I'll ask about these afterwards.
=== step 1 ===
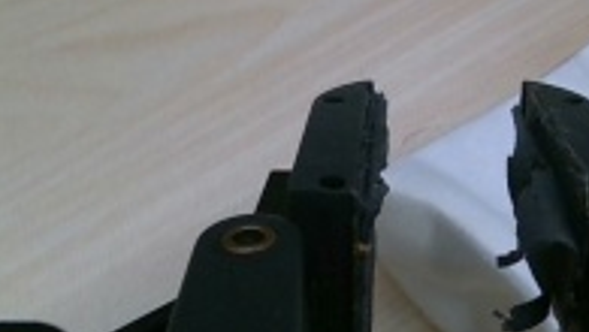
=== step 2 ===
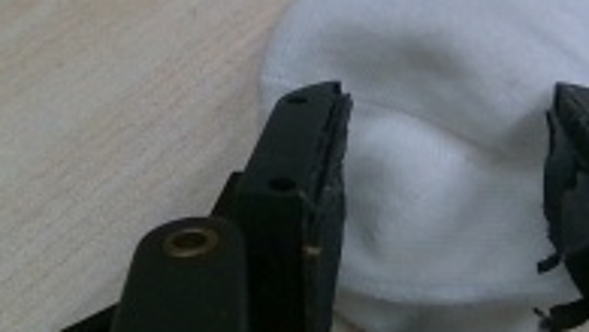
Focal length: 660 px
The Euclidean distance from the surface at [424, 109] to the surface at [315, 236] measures 37 mm.
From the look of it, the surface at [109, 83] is 123 mm from the camera.
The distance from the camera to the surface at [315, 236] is 73 mm.
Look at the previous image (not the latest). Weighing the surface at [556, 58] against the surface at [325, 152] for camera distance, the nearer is the surface at [325, 152].
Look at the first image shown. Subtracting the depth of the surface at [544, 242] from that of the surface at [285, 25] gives 125 mm.
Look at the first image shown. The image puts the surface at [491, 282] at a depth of 138 mm.
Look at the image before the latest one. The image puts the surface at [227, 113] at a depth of 186 mm.
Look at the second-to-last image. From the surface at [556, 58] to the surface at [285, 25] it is 87 mm.
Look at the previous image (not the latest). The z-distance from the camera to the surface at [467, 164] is 167 mm.
